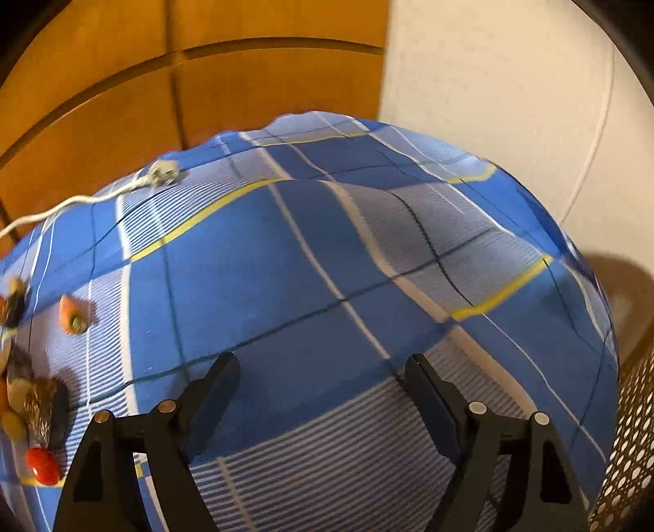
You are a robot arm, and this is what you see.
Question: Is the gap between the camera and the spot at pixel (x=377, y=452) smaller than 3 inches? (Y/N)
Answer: N

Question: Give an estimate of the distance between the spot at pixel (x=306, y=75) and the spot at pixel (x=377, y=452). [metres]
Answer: That's roughly 0.492 metres.

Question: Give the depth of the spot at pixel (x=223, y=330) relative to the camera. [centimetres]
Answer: I'd say 13.1 centimetres.

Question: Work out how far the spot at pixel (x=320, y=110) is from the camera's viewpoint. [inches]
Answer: The depth is 15.2 inches.

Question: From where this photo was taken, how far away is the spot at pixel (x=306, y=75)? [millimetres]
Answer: 319 millimetres, roughly.

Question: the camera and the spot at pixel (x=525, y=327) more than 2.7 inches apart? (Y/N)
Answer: Y

